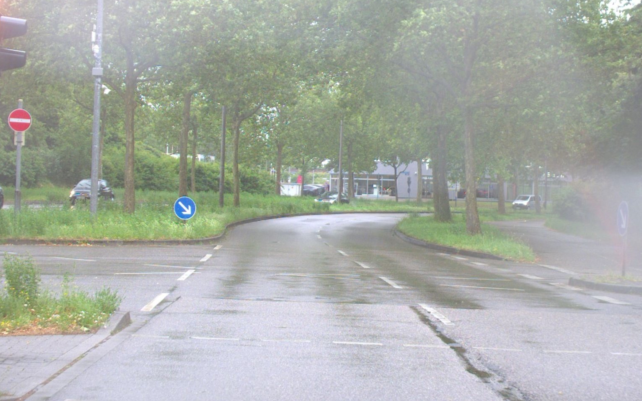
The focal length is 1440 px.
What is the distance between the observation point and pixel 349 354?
43.5 feet

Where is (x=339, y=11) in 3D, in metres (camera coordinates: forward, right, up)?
(48.83, 0.62, 6.36)

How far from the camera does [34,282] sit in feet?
50.7

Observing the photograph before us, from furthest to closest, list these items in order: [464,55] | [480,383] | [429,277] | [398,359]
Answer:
[464,55]
[429,277]
[398,359]
[480,383]

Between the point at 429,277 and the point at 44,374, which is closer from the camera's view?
the point at 44,374

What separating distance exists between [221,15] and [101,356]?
35.2m

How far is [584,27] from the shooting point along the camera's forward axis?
4780 cm

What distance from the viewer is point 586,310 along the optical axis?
19837mm

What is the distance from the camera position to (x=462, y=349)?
14267 mm

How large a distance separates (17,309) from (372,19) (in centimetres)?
3297

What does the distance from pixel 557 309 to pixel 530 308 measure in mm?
408

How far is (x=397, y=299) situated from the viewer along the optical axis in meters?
20.3

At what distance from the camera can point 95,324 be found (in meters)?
14.3

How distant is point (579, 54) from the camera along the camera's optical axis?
4319cm

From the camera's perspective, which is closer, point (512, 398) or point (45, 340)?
point (512, 398)

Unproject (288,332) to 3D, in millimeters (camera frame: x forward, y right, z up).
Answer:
(15286, -342, -1383)

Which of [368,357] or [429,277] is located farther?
[429,277]

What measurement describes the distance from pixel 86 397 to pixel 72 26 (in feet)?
112

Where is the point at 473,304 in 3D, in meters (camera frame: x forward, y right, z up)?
(20.18, 2.13, -1.45)

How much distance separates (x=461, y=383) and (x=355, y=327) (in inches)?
170

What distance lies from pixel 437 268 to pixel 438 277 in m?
3.35

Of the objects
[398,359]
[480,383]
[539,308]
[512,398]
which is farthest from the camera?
[539,308]

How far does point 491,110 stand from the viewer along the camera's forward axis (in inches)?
2045
